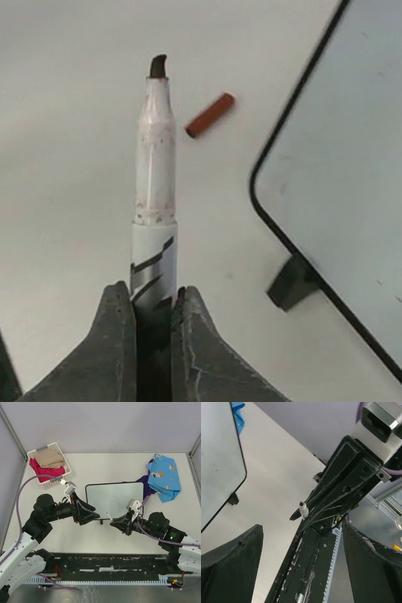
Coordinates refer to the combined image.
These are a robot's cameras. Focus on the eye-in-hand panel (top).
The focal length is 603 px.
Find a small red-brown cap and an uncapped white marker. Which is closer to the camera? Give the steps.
Small red-brown cap: at (211, 116), depth ≈ 43.3 cm
Uncapped white marker: at (151, 173), depth ≈ 12.1 cm
Compare the depths: 12.1 < 43.3
Answer: uncapped white marker
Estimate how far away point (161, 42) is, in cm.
49.1
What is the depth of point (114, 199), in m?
0.418
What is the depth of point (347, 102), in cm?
30.5
